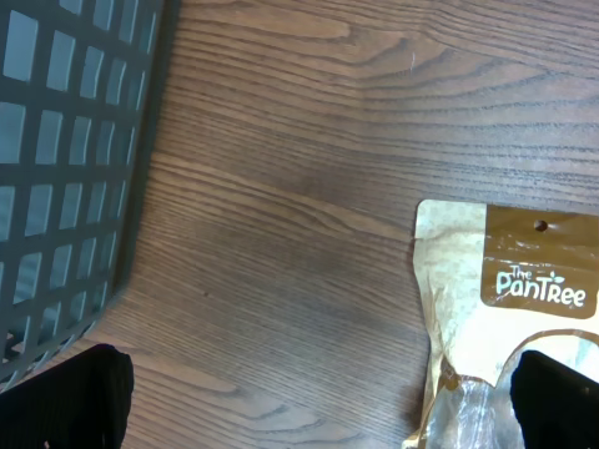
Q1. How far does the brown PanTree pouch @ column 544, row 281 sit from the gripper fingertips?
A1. My estimate: 21cm.

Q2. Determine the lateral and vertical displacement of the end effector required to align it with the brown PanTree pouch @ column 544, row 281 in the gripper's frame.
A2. Move 14cm right and 7cm down.

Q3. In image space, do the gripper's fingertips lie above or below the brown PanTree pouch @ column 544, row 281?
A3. In the photo, the gripper's fingertips are below the brown PanTree pouch @ column 544, row 281.

